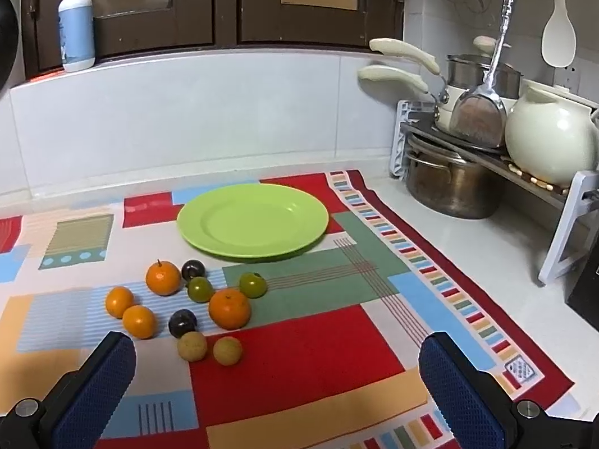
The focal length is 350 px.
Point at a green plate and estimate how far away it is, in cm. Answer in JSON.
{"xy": [236, 221], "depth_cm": 51.3}
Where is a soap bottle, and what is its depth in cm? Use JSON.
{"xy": [77, 31], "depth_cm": 41.6}
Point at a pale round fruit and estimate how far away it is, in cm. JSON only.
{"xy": [192, 345], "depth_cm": 28.6}
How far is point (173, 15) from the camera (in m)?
0.502
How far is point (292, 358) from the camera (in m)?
0.302
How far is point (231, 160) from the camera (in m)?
0.603
